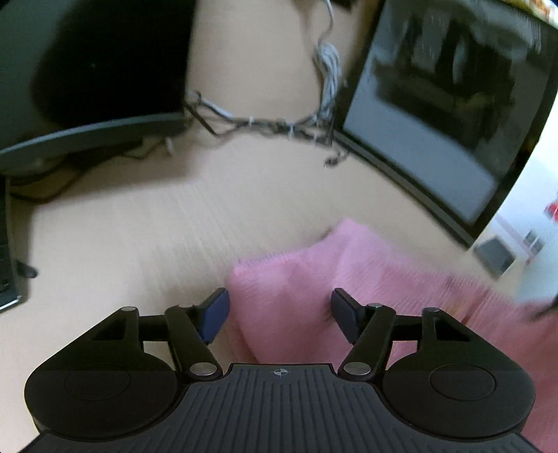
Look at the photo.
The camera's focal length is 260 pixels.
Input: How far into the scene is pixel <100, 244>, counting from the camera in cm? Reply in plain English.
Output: Estimated at 20.9 centimetres.
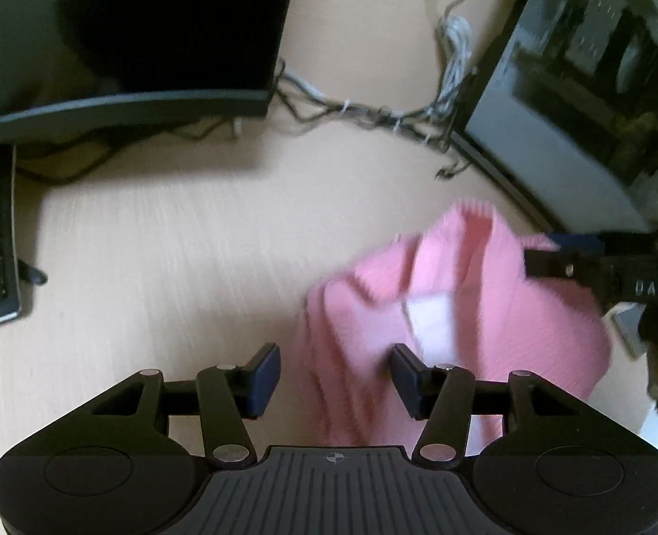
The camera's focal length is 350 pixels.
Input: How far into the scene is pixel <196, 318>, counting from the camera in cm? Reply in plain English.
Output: Estimated at 20.5 centimetres.
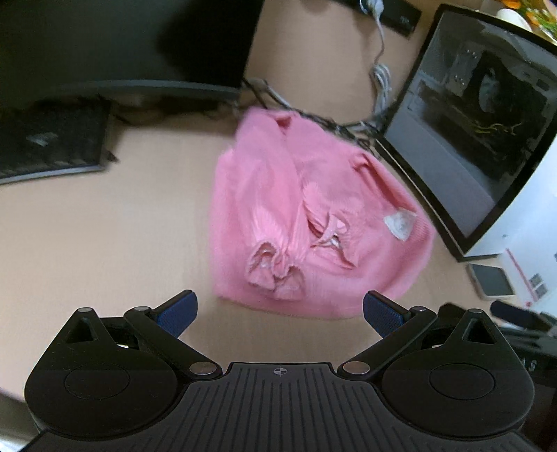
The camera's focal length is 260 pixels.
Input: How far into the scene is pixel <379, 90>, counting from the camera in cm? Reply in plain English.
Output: Estimated at 52.6 centimetres.
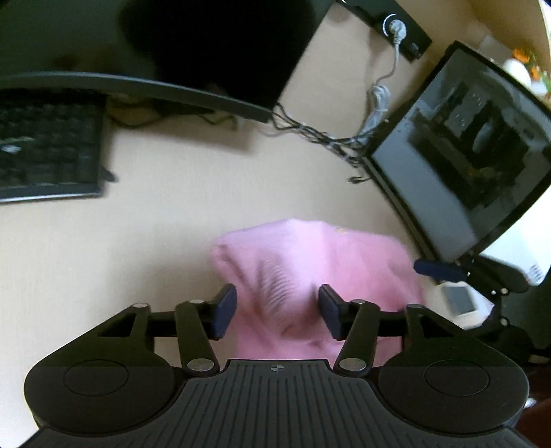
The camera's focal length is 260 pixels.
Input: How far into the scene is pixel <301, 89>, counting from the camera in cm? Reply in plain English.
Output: Estimated at 47.5 centimetres.
